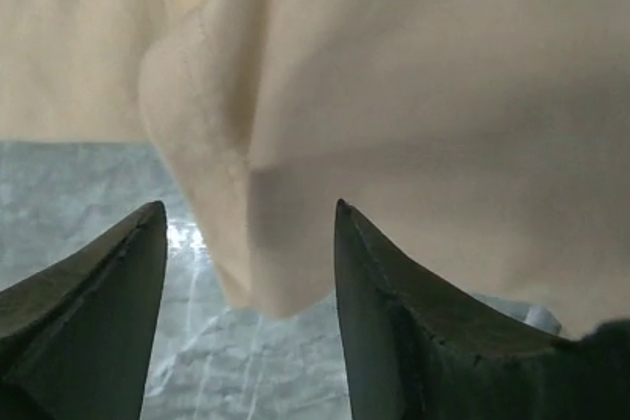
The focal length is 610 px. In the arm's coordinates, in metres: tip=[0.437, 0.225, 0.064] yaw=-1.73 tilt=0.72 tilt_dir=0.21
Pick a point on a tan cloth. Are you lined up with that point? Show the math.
Tan cloth: at (500, 89)
Going straight down, the gripper lands at: (285, 185)
Error right in the picture ≈ 0.058 m
Error up in the picture ≈ 0.030 m
Picture right, in the arm's axes = (cos(yaw), sin(yaw)) = (cos(-1.73), sin(-1.73)) = (-0.159, -0.987)
Picture up, in the arm's axes = (-sin(yaw), cos(yaw)) = (0.987, -0.159)
Move = error right × picture right + error up × picture up = 0.058 × (-0.159, -0.987) + 0.030 × (0.987, -0.159) = (0.020, -0.062) m
Target = tip + move = (0.437, 0.225) + (0.020, -0.062) = (0.457, 0.163) m
Length of the move = √(0.020² + (-0.062)²) = 0.065 m
Lined up (within 0.02 m)? 0.065 ≥ 0.02, so no
